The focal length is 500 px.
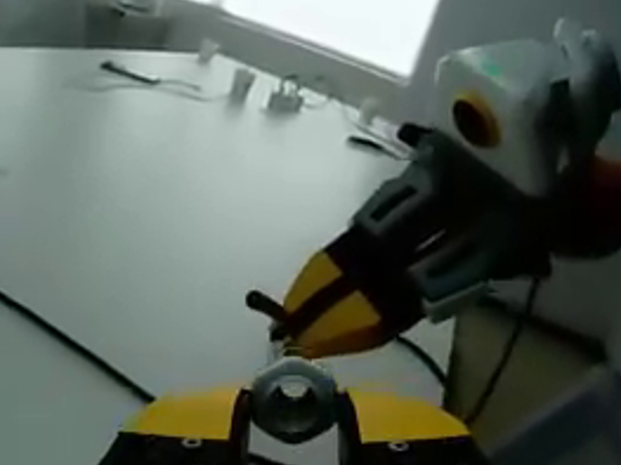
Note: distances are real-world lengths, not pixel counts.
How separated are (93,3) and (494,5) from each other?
6.465 ft

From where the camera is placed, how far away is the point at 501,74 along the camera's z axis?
18.9 centimetres

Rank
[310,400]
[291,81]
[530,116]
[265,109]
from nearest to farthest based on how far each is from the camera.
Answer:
[310,400] < [530,116] < [265,109] < [291,81]

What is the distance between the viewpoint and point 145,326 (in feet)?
1.38

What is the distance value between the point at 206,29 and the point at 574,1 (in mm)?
1977

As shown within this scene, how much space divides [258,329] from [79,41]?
1.84m

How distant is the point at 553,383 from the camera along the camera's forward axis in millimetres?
2087

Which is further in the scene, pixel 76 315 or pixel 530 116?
pixel 76 315

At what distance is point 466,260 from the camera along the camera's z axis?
22.4cm

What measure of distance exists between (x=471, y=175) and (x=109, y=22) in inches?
97.05

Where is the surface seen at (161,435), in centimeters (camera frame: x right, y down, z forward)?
(-2.8, 4.0, 8.9)

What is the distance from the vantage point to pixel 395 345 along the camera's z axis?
21.14 inches

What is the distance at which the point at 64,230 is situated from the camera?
1.645ft

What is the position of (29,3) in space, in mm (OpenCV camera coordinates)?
(-1106, -867, 1582)

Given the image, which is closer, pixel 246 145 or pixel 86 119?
pixel 86 119

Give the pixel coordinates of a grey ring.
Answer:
[298,402]

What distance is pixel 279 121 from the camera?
1340 millimetres

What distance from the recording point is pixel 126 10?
2284mm
